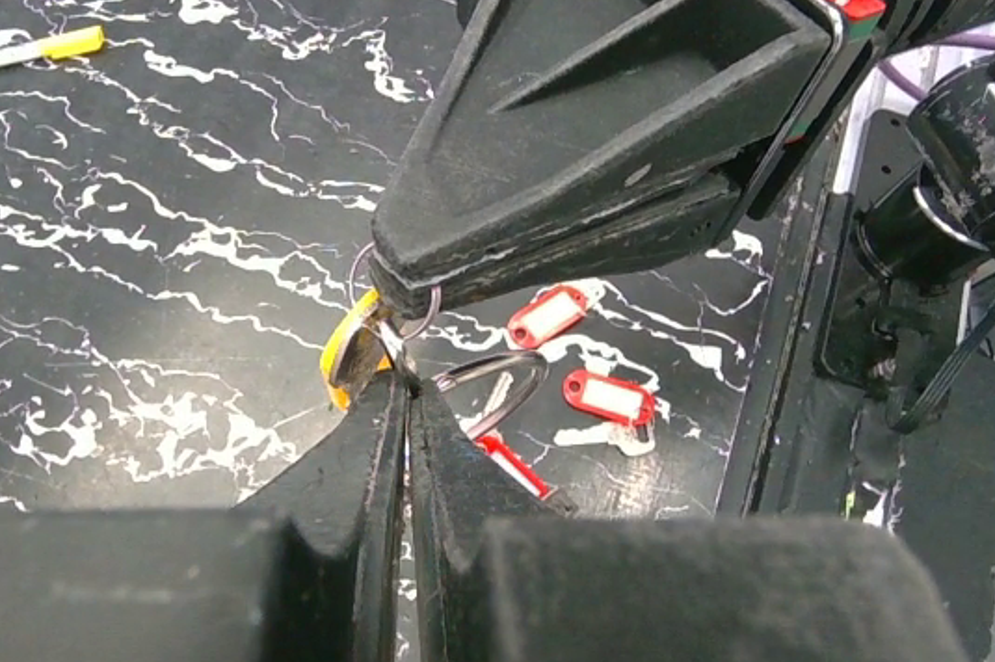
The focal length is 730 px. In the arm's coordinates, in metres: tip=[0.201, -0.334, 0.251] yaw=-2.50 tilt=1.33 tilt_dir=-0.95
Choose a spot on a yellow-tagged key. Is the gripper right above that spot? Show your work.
Yellow-tagged key: pixel (352, 339)
Where the gripper would land: (401, 389)
Error right in the image: about -0.009 m
Error up in the image: about 0.001 m
Image right, in the arm's axes = (cos(yaw), sin(yaw)) = (cos(-2.50), sin(-2.50)) = (-0.801, -0.598)
Image up, in the arm's axes = (-sin(yaw), cos(yaw)) = (0.598, -0.801)
Move = error right * image right + error up * image up = -0.009 * (-0.801, -0.598) + 0.001 * (0.598, -0.801) = (0.008, 0.005) m
New position = tip + move = (0.201, -0.334) + (0.008, 0.005) = (0.209, -0.329) m
Length of the move = sqrt(0.008^2 + 0.005^2) = 0.009 m
Lined up (within 0.02 m)? 0.009 < 0.02, so yes
